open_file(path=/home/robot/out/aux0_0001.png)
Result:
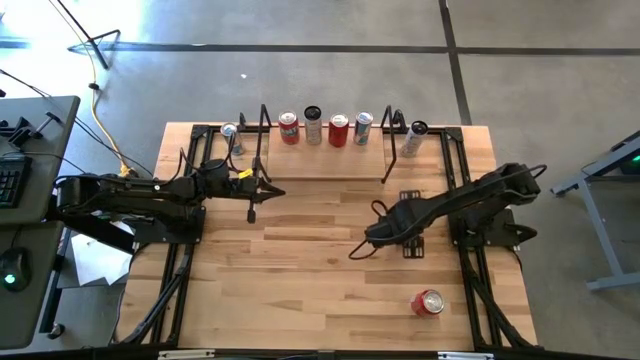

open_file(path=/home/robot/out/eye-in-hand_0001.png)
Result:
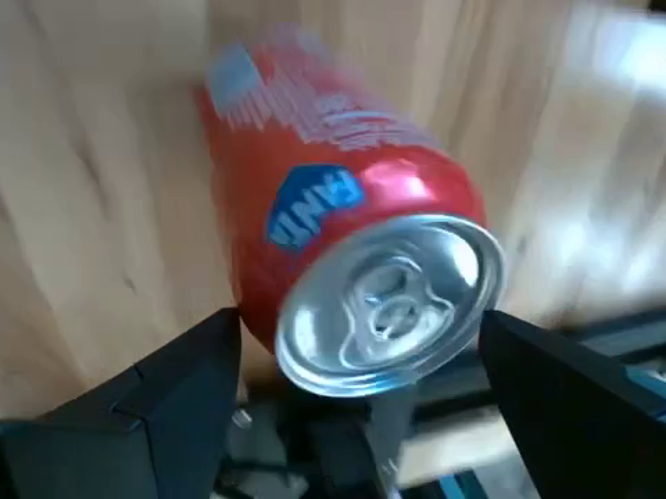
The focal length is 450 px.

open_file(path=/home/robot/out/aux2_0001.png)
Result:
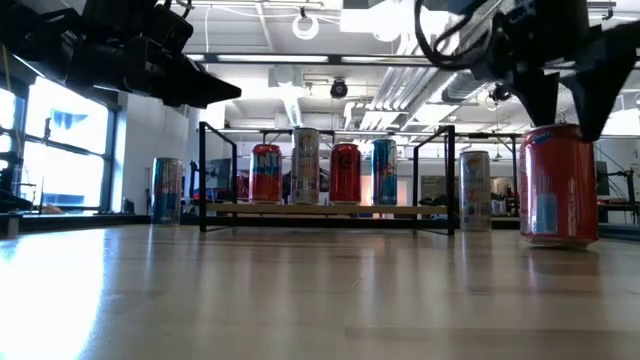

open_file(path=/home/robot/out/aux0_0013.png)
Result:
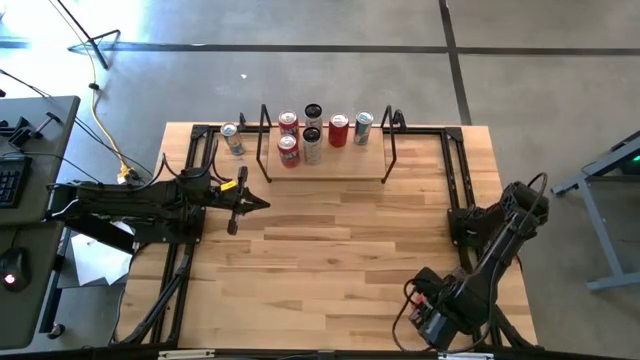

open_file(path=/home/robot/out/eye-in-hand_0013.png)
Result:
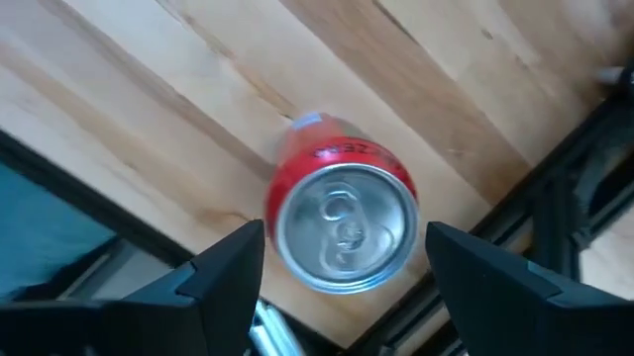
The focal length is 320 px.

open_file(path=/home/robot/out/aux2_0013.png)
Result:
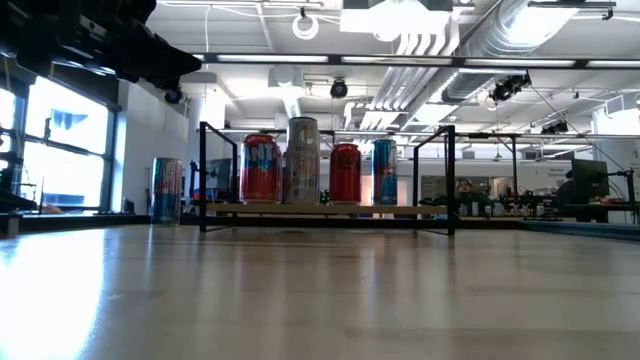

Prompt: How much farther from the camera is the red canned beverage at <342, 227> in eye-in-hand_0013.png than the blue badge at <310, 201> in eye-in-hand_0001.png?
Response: 33 millimeters

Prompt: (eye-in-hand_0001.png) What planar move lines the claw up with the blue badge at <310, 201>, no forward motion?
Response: 14 millimeters left, 34 millimeters up

